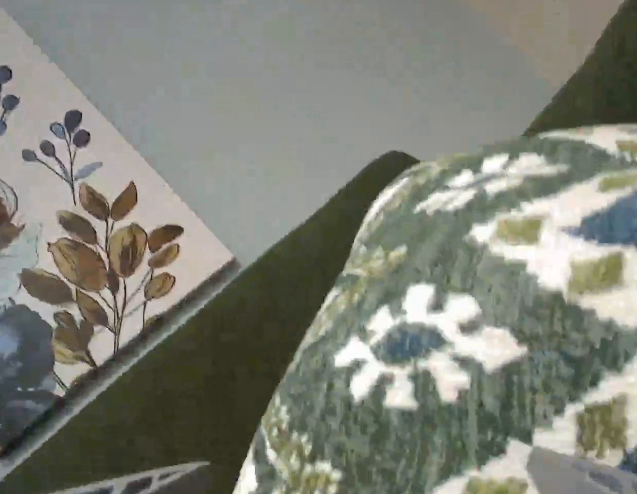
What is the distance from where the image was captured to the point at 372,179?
2.923 ft

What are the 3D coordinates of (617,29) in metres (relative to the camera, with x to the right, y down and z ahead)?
(0.321, -0.247, 0.518)

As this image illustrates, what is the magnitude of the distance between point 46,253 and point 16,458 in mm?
402

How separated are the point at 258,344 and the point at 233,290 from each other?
0.365 ft

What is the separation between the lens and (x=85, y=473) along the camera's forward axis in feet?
1.861

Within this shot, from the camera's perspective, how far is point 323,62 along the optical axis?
1423mm

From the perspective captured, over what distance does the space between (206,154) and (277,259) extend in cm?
54.5

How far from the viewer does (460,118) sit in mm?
1466

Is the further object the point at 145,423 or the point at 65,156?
the point at 65,156

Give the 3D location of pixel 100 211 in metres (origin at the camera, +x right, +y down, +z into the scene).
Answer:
(-0.460, -0.082, 1.077)

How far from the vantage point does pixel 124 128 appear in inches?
47.24

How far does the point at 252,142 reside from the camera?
4.151 feet

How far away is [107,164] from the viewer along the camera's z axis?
112.3 cm

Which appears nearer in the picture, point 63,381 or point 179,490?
point 179,490

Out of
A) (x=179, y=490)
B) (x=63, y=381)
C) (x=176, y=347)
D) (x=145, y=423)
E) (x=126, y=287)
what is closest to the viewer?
(x=179, y=490)

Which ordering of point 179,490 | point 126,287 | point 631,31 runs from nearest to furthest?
point 179,490 → point 631,31 → point 126,287

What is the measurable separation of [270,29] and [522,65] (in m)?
0.817

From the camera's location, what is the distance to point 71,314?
3.215ft

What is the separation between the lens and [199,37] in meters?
1.359

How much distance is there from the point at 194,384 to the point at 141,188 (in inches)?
24.21

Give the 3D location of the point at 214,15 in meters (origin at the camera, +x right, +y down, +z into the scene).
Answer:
(-0.282, -0.628, 1.401)

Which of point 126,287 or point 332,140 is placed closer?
point 126,287

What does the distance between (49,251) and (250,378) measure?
623 millimetres
